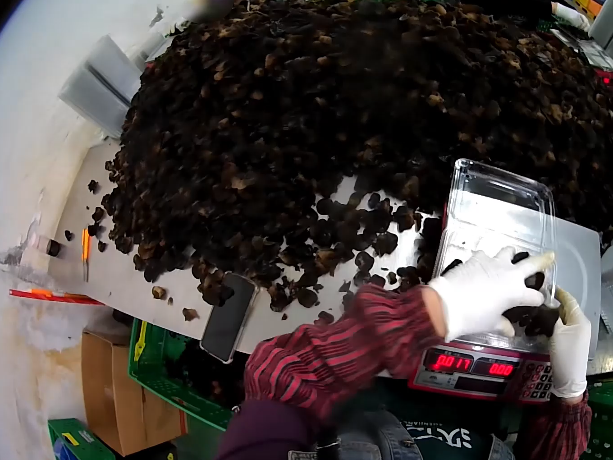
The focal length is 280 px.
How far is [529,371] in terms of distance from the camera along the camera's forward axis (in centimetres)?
27.4

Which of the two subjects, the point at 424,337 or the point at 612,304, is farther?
the point at 612,304

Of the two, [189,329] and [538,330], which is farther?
[189,329]

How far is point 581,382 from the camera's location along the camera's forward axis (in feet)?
0.513

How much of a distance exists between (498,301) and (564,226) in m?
0.256

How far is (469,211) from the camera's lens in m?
0.352

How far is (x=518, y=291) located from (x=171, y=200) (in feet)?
1.963

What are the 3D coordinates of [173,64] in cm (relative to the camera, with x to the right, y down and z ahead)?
(-33.0, -39.0, 51.2)

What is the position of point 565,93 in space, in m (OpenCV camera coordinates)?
(0.446, -0.278, 0.289)

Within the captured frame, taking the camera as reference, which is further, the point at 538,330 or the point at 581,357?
the point at 538,330

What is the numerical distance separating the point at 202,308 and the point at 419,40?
2.186ft

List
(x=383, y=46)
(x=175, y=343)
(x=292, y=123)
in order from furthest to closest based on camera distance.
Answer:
(x=175, y=343)
(x=292, y=123)
(x=383, y=46)

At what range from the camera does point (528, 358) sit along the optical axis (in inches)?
10.87

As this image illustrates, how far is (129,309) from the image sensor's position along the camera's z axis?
603 millimetres

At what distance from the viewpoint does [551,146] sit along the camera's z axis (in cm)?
34.0

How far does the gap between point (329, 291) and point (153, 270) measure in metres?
0.433

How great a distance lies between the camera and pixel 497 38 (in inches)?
13.56

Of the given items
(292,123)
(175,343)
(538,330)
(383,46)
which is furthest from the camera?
(175,343)

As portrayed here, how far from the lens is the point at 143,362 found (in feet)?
3.049

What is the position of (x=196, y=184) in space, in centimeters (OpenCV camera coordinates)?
(-21.9, -9.2, 51.2)

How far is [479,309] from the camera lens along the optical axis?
0.211 meters

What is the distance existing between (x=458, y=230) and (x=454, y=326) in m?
0.182

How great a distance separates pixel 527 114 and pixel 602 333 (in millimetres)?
475
